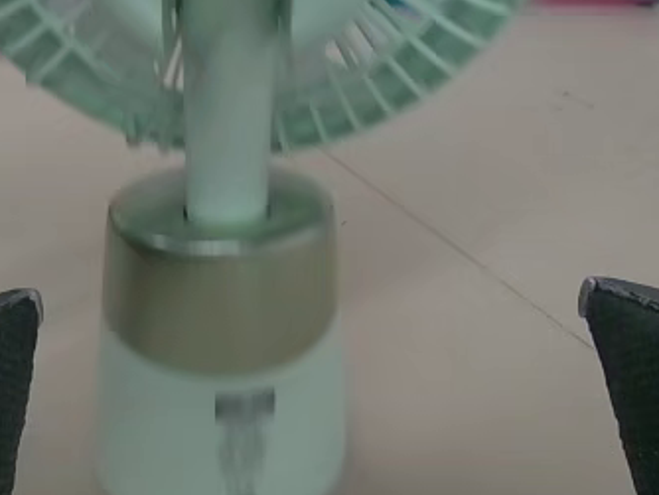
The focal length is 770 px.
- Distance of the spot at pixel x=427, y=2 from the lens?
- 7.0 in
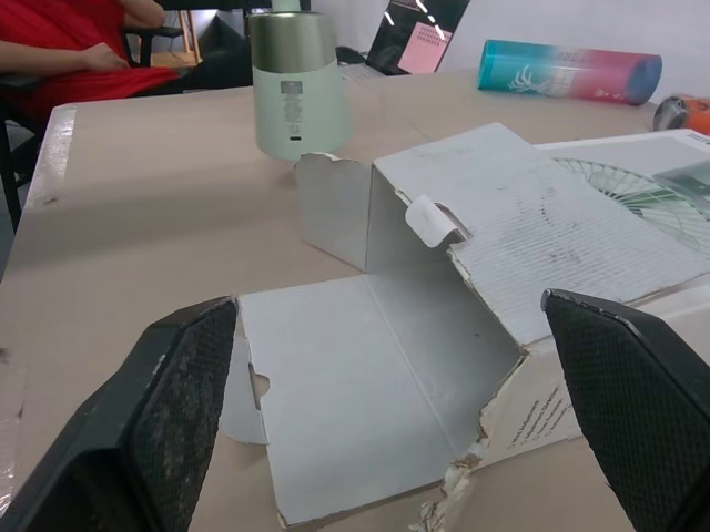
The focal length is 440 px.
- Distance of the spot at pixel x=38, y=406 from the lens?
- 8.8 in
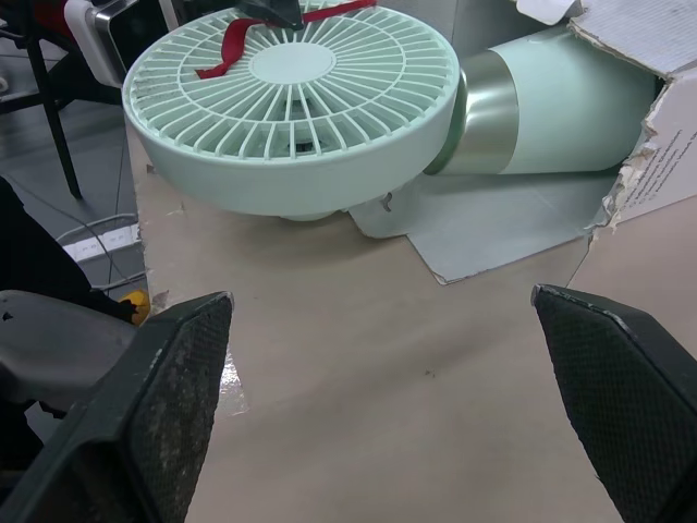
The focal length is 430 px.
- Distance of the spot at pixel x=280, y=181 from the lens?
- 5.8 in
